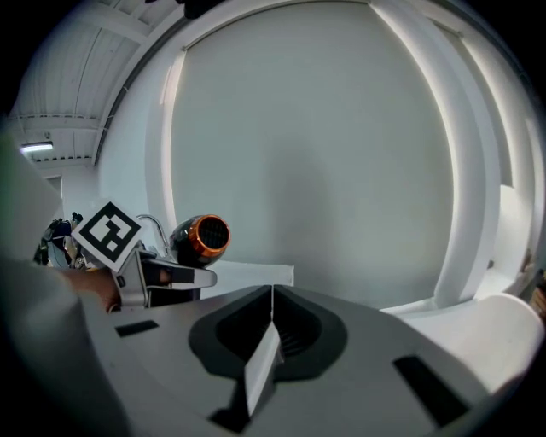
distance camera to the spot at <374, 131>: 35.3 cm.
the spot at <320, 205> camera depth: 46.2 cm.
proximity winner the spot at <156, 216> vs the spot at <339, 288>: The spot at <339, 288>.
distance the spot at <373, 222> to the spot at <320, 205>: 21.7 cm.
the spot at <374, 131> to the spot at <339, 288> dist: 65.9 cm.
the spot at <357, 131> to the spot at <266, 128> dist: 34.9 cm.
camera depth of the spot at <266, 128>: 45.9 cm.
